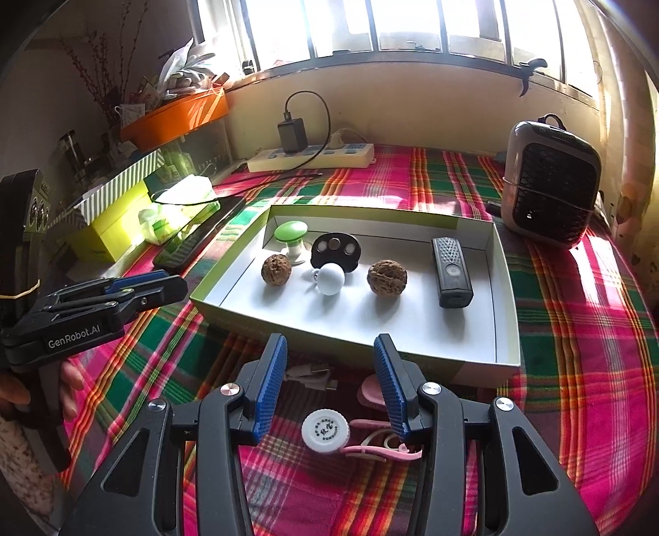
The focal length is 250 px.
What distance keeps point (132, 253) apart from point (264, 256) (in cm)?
29.1

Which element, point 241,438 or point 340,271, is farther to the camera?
point 340,271

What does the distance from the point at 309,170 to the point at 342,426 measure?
41.9cm

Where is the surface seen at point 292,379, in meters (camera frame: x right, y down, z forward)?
(-0.024, 0.071, 0.164)

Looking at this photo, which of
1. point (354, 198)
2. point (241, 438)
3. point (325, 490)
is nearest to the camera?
point (241, 438)

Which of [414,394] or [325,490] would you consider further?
[325,490]

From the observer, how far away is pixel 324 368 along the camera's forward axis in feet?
0.49

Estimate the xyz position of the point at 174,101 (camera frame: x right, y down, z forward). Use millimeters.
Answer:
(-306, -348, 345)

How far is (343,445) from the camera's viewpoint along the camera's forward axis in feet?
0.38

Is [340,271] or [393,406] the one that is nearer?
[393,406]

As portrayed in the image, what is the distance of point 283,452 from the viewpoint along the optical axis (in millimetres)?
129

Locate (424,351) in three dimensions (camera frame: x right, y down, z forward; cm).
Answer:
(6.8, 5.3, 16.3)

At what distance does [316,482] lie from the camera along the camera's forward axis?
0.370 ft

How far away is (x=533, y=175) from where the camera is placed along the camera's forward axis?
176mm

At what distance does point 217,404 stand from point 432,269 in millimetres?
202

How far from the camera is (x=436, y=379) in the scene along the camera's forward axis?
140 millimetres

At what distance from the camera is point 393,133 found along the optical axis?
465 mm

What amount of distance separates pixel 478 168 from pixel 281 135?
0.38 m

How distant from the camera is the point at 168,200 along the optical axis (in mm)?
335

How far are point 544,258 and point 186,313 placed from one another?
1.254 feet

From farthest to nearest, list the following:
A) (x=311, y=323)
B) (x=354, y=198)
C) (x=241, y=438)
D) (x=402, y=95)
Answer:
(x=402, y=95) → (x=354, y=198) → (x=311, y=323) → (x=241, y=438)

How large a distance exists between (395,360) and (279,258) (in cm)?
15.5

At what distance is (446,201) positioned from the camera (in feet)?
0.96
